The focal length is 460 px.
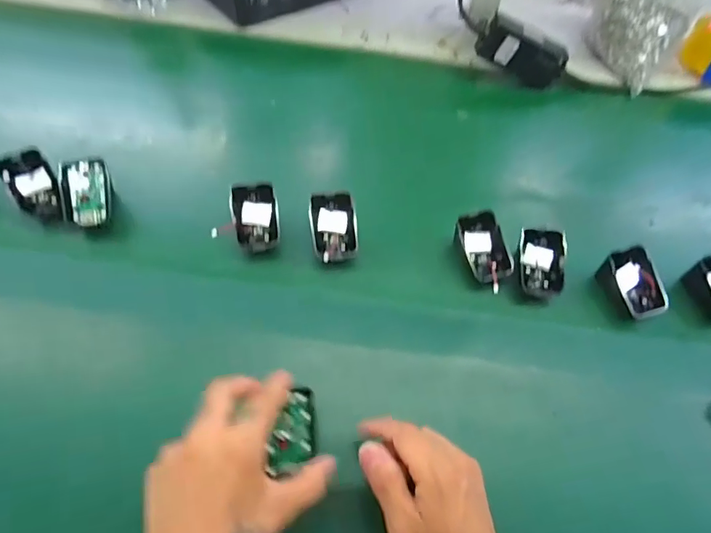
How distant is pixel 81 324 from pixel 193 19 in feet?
1.638

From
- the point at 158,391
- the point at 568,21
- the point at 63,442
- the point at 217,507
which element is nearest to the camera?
the point at 217,507

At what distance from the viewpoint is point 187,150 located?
0.556 m

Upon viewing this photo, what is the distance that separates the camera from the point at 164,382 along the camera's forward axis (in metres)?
0.484

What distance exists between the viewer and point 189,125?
2.875 ft

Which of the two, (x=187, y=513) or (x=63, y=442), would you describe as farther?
(x=63, y=442)

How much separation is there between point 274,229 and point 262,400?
21.2 centimetres

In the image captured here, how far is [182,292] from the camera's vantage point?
0.512m

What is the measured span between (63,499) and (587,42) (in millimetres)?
855

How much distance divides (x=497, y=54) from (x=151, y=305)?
53.2 centimetres

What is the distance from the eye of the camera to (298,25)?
69.5 cm

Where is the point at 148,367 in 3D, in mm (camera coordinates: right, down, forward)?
(-213, 106, 479)

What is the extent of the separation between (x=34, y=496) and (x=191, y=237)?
277mm

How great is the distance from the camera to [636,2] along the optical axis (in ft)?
2.028

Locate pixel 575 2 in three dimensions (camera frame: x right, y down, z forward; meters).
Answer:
(0.360, -0.427, 0.776)

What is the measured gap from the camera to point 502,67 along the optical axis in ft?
2.055

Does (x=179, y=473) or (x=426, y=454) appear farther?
(x=426, y=454)

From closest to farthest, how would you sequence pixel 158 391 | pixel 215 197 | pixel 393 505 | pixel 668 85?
pixel 393 505 → pixel 158 391 → pixel 215 197 → pixel 668 85

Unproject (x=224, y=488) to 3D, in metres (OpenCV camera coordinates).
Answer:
(-0.073, 0.125, 0.253)

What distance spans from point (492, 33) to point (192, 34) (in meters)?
0.453

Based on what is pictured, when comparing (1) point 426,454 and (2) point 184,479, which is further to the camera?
(1) point 426,454

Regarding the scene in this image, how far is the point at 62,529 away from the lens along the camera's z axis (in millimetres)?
375

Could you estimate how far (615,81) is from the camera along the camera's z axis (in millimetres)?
674
